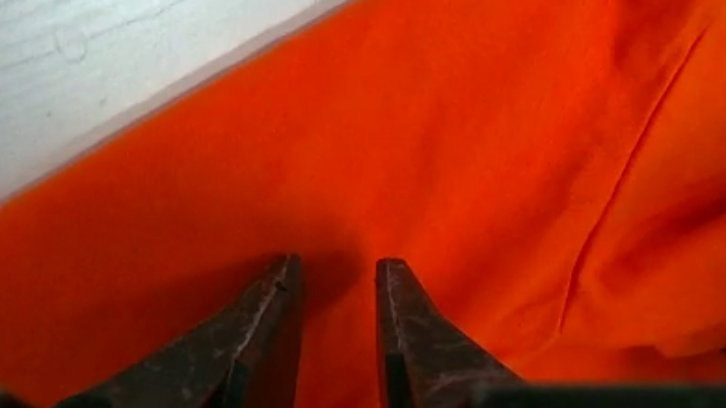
Operator: How far must I push the gripper forward so the fingertips line up with the orange cloth near (613, 114) in centimeters?
Robot: About 5.2 centimeters.
Operator: For the next grasp on the orange cloth near (613, 114), shift left or shift right?
Robot: Right.
